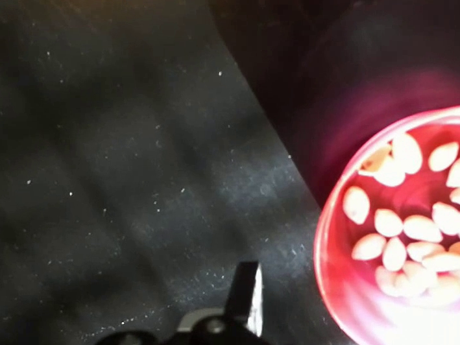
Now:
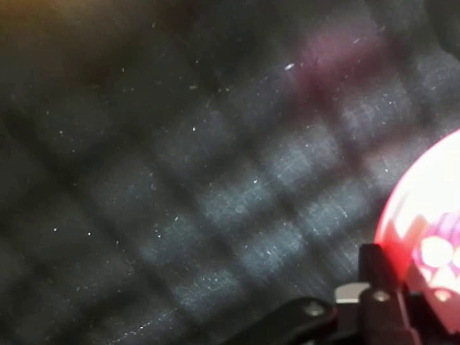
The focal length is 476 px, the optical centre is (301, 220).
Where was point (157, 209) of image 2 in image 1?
[159, 174]
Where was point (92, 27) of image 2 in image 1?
out of view
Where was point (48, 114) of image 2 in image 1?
[34, 27]
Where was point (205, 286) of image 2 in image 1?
[208, 283]
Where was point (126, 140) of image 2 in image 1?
[130, 76]
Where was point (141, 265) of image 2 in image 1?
[131, 244]
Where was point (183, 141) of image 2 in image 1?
[204, 88]
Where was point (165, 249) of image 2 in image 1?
[163, 229]
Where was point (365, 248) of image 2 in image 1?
moved
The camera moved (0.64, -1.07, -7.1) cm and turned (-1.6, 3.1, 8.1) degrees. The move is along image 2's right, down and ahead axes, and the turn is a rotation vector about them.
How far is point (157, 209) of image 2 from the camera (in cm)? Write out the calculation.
In image 1: (159, 174)
Lens distortion: small
With the camera's turn undone = (159, 174) rotated by (1.6, -3.1, -8.1) degrees = (124, 182)
Shift in x = 124 − 157 = -33 px
Pixels from centre = 124 − 301 = -177 px
Depth = (focal length × move right − pixels from centre × move ahead) / shift = (476 × 0.64 − (-177) × (-7.1)) / (-33) = (304.64 − 1256.7) / (-33) = -952.06 / (-33) = 28.9 cm
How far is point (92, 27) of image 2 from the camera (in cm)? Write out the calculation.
In image 1: out of view, so can't triangulate
Depth by eye ≈ 24.4 cm
